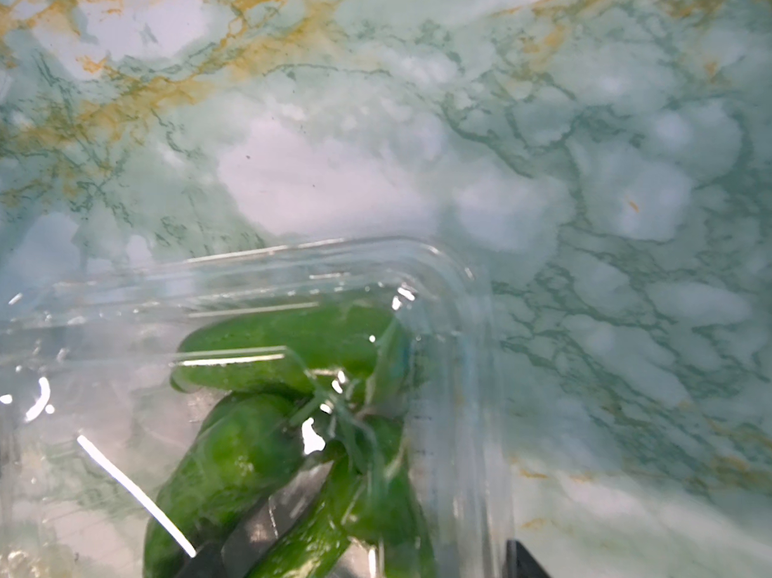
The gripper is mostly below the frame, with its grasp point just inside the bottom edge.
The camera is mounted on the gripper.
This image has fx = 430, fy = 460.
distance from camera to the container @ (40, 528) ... 18.2 cm
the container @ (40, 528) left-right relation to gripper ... left
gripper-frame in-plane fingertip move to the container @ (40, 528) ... 13.3 cm to the left / 6.7 cm down
